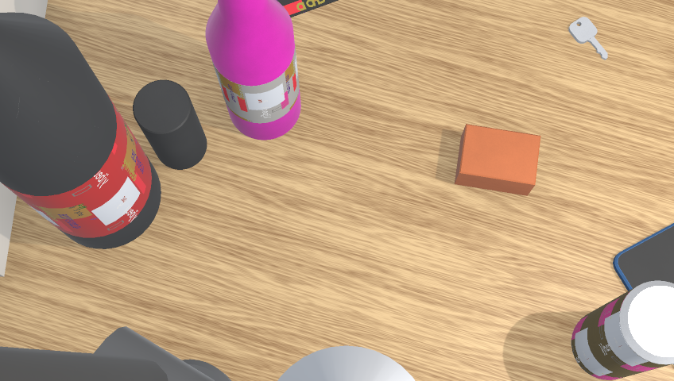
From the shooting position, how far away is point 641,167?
747 mm

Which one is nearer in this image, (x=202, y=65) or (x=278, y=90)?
(x=278, y=90)

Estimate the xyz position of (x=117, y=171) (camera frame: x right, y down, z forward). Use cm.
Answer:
(-14.5, -1.3, 61.2)

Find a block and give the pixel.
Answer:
(497, 159)

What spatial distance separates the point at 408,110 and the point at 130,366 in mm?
388

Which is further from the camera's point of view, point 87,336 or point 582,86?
point 582,86

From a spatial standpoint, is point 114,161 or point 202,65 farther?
point 202,65

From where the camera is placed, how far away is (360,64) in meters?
0.77

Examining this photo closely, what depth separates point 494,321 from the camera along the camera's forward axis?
71.3cm

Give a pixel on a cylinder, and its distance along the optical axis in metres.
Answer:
(170, 124), 0.664 metres

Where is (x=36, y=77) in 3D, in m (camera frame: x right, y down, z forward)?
(-0.158, -0.060, 0.487)

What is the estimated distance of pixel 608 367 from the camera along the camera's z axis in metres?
0.65

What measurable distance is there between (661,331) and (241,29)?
326 mm

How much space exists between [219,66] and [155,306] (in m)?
0.20

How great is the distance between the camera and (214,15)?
23.79 inches

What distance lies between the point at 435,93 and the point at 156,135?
237 mm

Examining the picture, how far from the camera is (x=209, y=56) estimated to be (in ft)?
2.54

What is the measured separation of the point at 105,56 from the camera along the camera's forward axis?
774 millimetres

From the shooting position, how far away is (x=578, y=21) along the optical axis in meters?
0.78
